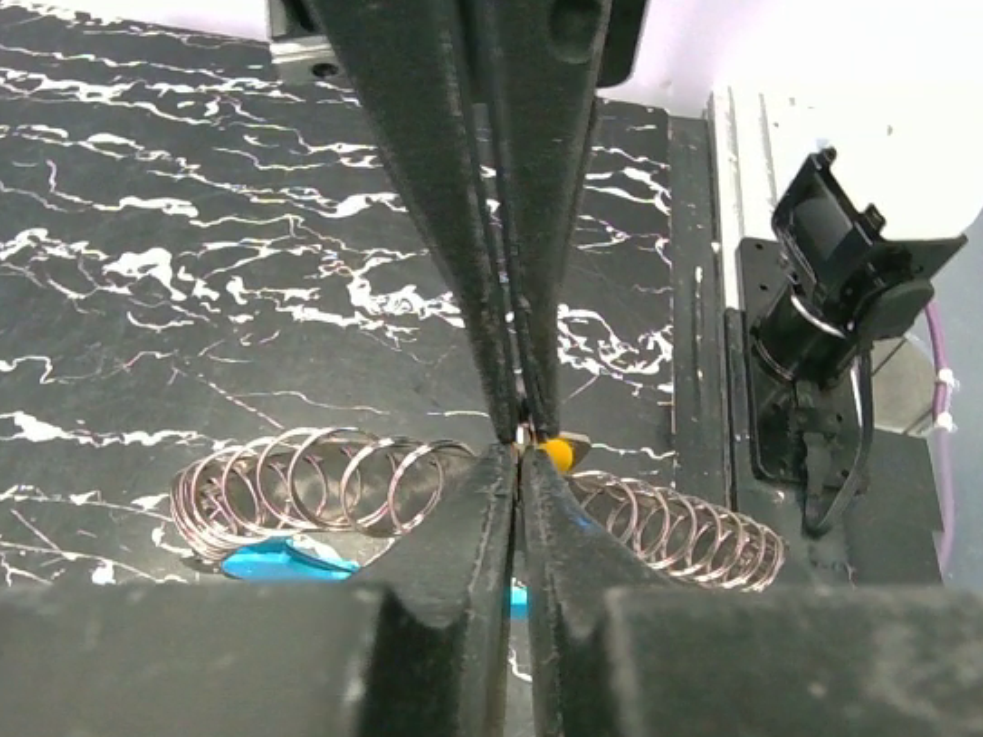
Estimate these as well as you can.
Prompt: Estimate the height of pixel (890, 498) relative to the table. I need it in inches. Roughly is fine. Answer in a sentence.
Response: Measured up from the table, pixel (890, 498) is at 0 in.

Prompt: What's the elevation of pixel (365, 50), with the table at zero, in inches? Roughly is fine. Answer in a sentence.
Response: Measured up from the table, pixel (365, 50) is at 12 in.

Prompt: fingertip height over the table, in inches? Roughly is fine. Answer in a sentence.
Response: To bring its tips level with the table, the hand must descend 9 in.

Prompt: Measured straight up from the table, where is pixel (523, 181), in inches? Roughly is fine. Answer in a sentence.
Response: Measured up from the table, pixel (523, 181) is at 11 in.

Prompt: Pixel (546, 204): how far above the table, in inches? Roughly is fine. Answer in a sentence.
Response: Relative to the table, the height of pixel (546, 204) is 11 in.

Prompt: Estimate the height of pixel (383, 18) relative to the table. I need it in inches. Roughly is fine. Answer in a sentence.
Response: Relative to the table, the height of pixel (383, 18) is 12 in.

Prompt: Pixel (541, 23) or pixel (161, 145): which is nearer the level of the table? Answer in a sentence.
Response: The one that's lower is pixel (161, 145).

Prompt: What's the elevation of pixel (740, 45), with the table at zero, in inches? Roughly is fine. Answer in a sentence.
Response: Pixel (740, 45) is 2 in above the table.

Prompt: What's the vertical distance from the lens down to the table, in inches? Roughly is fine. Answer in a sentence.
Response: The camera is 14 in above the table.

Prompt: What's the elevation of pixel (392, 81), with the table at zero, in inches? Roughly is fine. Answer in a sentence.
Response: Measured up from the table, pixel (392, 81) is at 12 in.

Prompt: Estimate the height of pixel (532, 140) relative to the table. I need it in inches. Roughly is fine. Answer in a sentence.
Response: Pixel (532, 140) is 12 in above the table.

